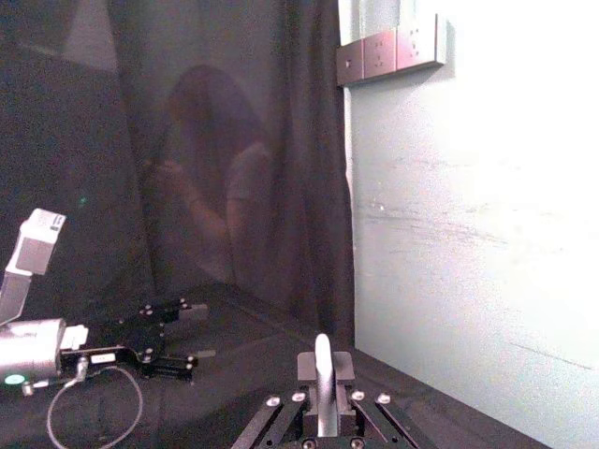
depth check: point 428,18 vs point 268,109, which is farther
Point 268,109

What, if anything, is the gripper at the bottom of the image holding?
The gripper appears to be holding a slender, pale object with a rounded end.

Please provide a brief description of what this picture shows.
A robot gripper at the bottom of the view faces a corner with a black curtain and a pale, scuffed wall bearing electrical sockets, while another robotic arm rests at the left and a person is faintly visible through the curtain.

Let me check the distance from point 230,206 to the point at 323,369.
76 cm

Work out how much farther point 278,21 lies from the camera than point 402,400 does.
37 cm

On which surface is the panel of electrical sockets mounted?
On the pale wall

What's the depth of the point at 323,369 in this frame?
14 cm

